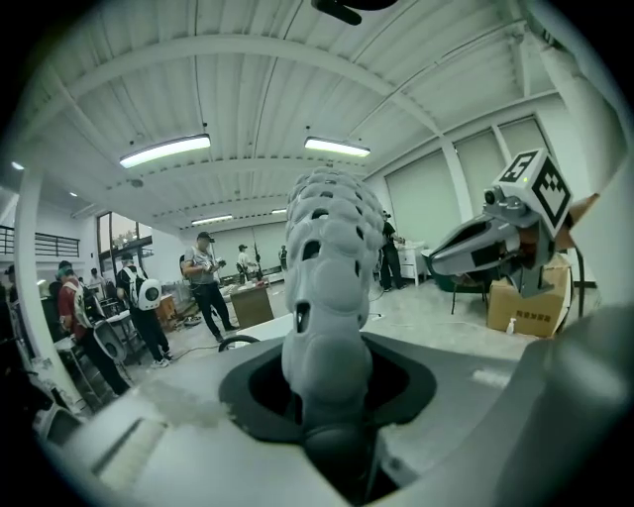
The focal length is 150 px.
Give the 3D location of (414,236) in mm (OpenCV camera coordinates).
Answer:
(2057, -467, 2967)

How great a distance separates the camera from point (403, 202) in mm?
2988

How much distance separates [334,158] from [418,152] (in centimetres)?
171.0

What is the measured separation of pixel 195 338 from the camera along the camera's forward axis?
202.4cm

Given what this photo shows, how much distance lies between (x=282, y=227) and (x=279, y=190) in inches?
51.50

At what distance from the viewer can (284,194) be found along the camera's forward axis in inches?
162.49

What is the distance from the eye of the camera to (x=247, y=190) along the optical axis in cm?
329.5

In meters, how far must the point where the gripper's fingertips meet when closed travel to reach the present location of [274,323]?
1.230

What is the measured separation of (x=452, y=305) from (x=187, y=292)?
7.076 metres

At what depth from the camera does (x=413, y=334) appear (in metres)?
1.413

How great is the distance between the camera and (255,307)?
1787 mm

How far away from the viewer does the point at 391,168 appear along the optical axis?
114.64 inches

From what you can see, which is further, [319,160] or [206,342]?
[319,160]

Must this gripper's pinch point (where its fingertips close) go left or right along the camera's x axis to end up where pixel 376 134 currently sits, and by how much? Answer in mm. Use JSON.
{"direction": "right", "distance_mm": 951}

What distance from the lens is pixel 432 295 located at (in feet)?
6.788

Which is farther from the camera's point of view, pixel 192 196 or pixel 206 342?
pixel 192 196

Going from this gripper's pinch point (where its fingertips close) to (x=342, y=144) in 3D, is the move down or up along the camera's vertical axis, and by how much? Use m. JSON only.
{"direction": "up", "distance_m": 1.716}

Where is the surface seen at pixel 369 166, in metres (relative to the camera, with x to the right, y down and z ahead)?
(1.143, -2.169, 3.165)

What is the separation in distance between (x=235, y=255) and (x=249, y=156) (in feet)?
11.311

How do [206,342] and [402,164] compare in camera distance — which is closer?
[206,342]

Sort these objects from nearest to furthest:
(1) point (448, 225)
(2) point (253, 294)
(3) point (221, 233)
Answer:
(2) point (253, 294) → (1) point (448, 225) → (3) point (221, 233)

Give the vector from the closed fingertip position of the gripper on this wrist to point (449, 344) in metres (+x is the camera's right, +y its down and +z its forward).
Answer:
(1.239, 0.795, 0.954)

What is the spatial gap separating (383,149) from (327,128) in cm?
138.3

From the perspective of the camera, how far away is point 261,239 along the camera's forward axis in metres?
4.616

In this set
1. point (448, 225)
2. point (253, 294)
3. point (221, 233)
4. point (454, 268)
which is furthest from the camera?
point (221, 233)

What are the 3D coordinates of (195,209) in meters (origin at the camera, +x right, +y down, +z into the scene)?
(-3.403, -1.302, 3.251)

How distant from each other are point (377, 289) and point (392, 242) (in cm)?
102.7
